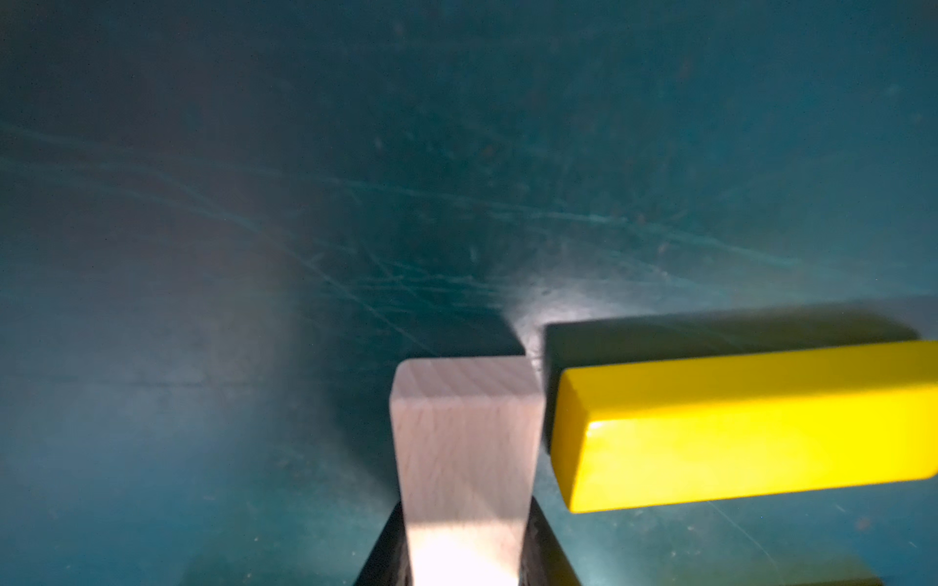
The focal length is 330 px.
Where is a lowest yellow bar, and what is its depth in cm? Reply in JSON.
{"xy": [689, 430], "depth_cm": 6.8}
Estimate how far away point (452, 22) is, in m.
0.046
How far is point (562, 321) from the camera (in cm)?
6.9
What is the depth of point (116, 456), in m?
0.078
